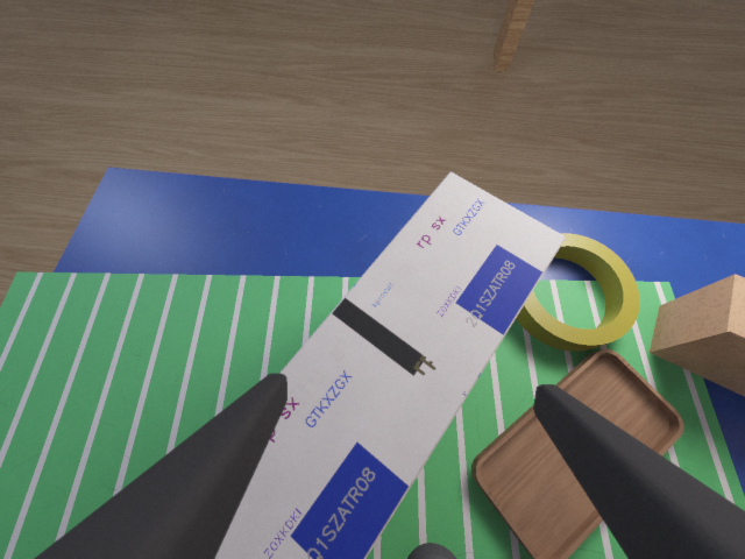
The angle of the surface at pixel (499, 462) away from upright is 90 deg.
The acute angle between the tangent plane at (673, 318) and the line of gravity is 0 deg.
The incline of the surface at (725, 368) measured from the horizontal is 90 deg.
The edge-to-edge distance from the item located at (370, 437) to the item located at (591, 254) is 2.2 centimetres.
